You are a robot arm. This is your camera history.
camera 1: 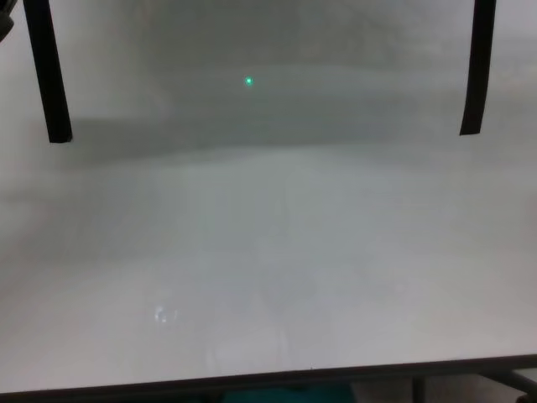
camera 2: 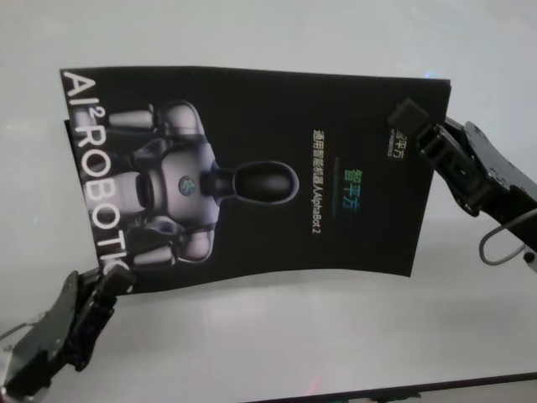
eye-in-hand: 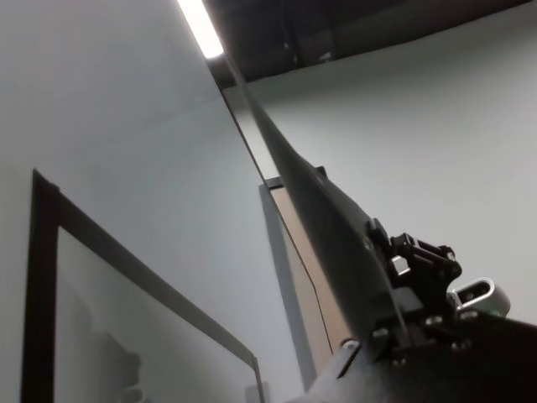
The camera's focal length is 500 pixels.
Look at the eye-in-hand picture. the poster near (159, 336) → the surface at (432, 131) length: 2.11 meters
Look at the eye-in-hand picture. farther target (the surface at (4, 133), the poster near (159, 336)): the poster near (159, 336)
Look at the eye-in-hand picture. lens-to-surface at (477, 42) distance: 2.36 meters
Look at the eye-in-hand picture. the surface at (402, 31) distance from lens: 2.43 meters
